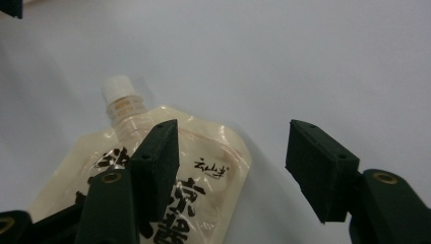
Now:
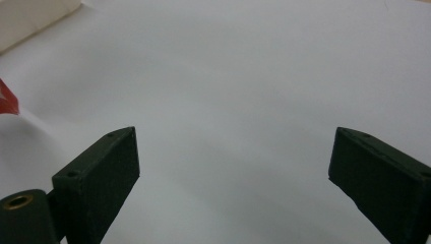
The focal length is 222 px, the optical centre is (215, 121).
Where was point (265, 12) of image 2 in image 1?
out of view
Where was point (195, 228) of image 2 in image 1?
out of view
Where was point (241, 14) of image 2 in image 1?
[426, 66]
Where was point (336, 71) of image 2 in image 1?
out of view
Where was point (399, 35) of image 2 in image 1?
out of view
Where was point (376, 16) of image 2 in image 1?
out of view
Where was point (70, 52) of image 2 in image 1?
[148, 35]
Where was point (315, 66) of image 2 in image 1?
out of view
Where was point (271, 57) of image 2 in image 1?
out of view
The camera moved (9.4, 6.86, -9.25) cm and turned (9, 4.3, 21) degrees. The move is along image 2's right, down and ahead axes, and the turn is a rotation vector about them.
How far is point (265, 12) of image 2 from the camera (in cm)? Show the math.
Match in image 1: out of view, so can't triangulate
Depth by eye ≈ 28.0 cm
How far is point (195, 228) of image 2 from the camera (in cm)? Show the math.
Match in image 1: out of view, so can't triangulate
Depth by eye ≈ 14.3 cm
